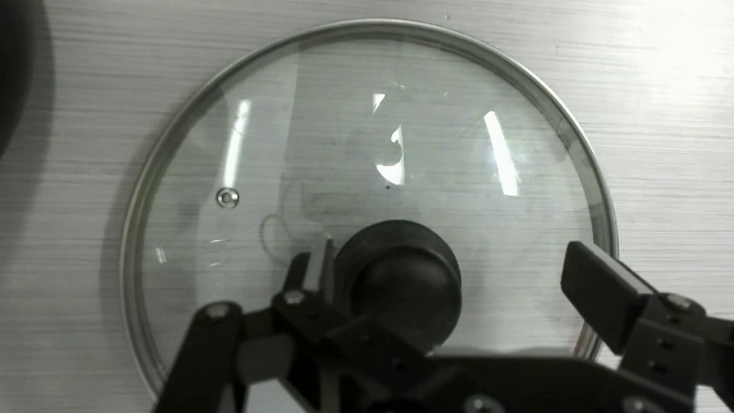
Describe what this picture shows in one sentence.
A round glass lid with a metal rim and a black knob lies on a light grey streaked surface, with black gripper fingers in the foreground and a dark object at the left edge.

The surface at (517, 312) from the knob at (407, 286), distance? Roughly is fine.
4 inches

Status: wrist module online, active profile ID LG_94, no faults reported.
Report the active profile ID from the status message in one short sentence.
The active profile ID is LG_94.

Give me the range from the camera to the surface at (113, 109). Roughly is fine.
8 inches

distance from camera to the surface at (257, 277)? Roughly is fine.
8 inches

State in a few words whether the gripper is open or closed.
The gripper is open.

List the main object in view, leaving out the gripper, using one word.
Lid

